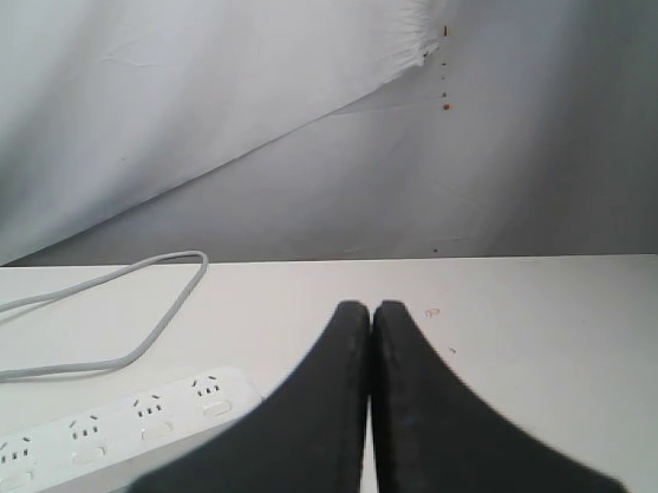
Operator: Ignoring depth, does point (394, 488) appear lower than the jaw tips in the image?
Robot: Yes.
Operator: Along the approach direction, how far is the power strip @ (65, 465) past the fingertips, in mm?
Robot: About 191 mm.
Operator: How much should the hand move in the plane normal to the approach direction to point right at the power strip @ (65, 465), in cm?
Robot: Move 18.6 cm left and 20.8 cm down.
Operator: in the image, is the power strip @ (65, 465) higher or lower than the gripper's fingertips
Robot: The power strip @ (65, 465) is lower in the image.
